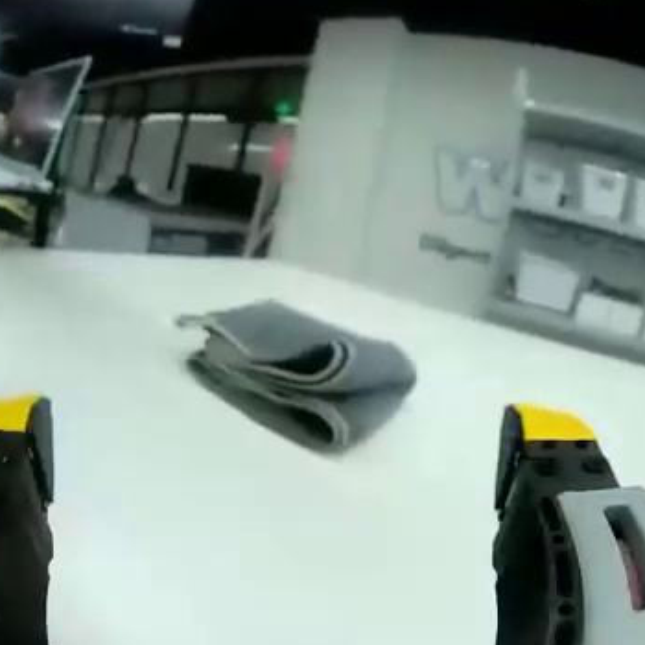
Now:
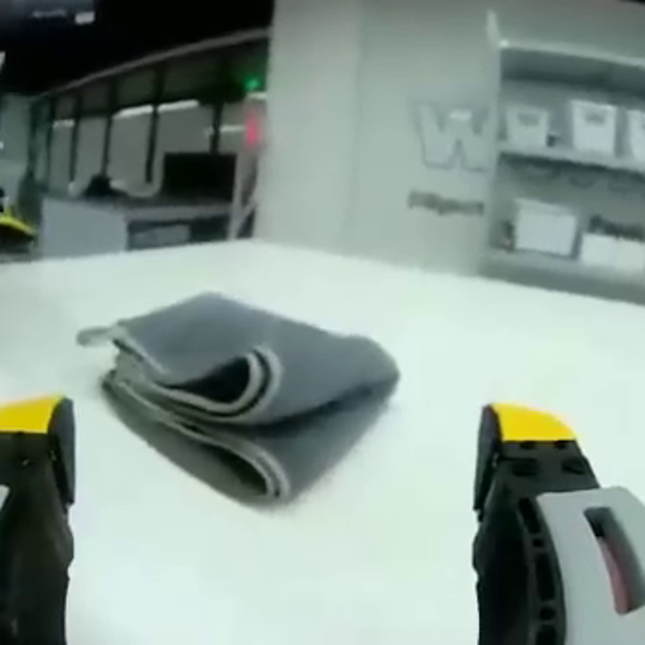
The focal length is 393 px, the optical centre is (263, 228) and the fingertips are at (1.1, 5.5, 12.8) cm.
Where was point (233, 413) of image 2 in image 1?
[313, 383]
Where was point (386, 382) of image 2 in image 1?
[406, 384]
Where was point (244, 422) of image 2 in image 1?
[321, 390]
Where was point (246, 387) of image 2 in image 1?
[327, 365]
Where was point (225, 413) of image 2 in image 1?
[307, 382]
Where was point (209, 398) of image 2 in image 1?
[292, 372]
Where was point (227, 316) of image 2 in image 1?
[294, 317]
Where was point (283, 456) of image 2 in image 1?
[346, 417]
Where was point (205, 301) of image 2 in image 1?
[272, 305]
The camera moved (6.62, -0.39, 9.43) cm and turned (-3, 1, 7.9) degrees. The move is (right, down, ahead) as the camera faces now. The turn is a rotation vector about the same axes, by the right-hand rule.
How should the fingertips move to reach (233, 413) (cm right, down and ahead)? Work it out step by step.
Same point in image 1: (313, 383)
Lens distortion: too large to triangulate
Estimated depth ≈ 19.9 cm
Right of the camera ≈ -1.7 cm
Down from the camera ≈ 10.2 cm
From the fingertips = (right, down, depth) - fingertips = (-1.7, 10.2, 19.9) - (1.1, 5.5, 12.8) = (-2.8, 4.7, 7.1) cm
Between the fingers? no
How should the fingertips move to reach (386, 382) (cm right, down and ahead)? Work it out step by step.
Same point in image 1: (406, 384)
Lens distortion: too large to triangulate
Estimated depth ≈ 28.9 cm
Right of the camera ≈ 9.9 cm
Down from the camera ≈ 12.4 cm
From the fingertips = (right, down, depth) - fingertips = (9.9, 12.4, 28.9) - (1.1, 5.5, 12.8) = (8.8, 6.9, 16.1) cm
Between the fingers? no
